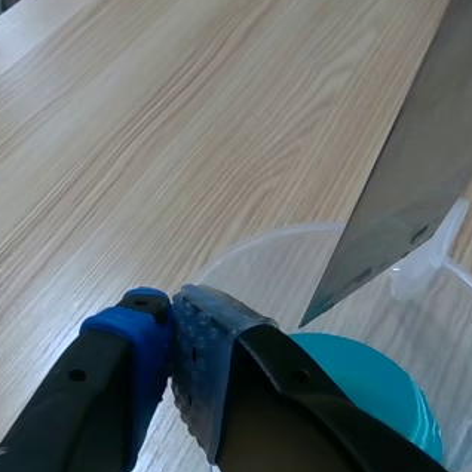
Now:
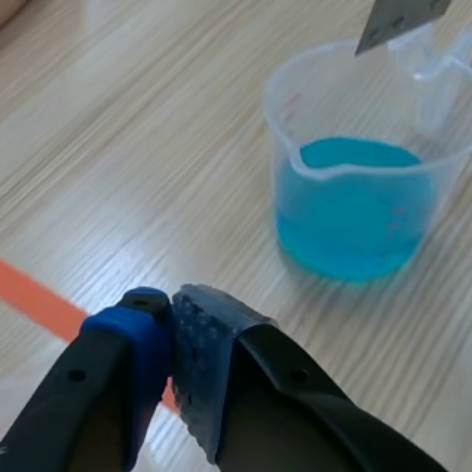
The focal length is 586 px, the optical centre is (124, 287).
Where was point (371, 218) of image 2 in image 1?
out of view
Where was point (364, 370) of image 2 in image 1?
out of view
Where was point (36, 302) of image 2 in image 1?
out of view
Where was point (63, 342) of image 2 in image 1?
out of view
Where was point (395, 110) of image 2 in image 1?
[365, 305]
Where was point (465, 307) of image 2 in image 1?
out of view
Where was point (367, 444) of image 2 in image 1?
on the gripper
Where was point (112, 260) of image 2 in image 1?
out of view
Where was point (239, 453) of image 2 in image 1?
on the gripper
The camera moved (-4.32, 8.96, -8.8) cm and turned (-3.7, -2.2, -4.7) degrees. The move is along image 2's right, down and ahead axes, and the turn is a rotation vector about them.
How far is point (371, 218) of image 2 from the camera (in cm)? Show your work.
Same point in image 1: out of view, so can't triangulate
Depth by eye ≈ 25.1 cm
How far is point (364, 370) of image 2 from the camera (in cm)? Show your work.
Same point in image 1: out of view, so can't triangulate
Depth by eye ≈ 26.8 cm
